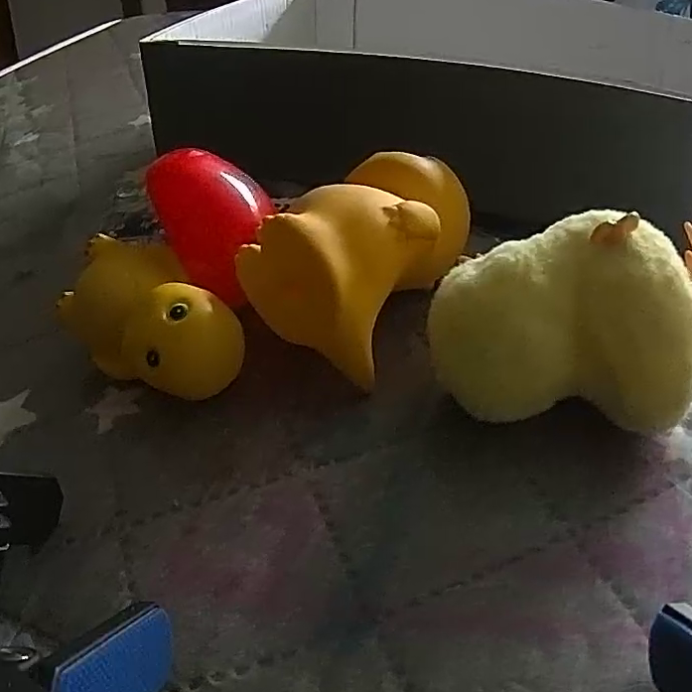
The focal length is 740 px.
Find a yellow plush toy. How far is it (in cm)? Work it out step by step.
Pixel: (595, 311)
Edges: (592, 211), (594, 404)
Span in pixels = √((594 − 592)² + (404 − 211)²) = 193 px
Real span ≈ 5.6 cm
Distance from the camera = focal length × real span ÷ span in pixels = 740 × 5.6 ÷ 193 = 21.5 cm
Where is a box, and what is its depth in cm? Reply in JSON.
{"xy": [556, 104], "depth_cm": 26.9}
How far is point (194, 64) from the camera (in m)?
0.313
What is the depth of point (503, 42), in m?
0.431
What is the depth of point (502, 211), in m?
0.312
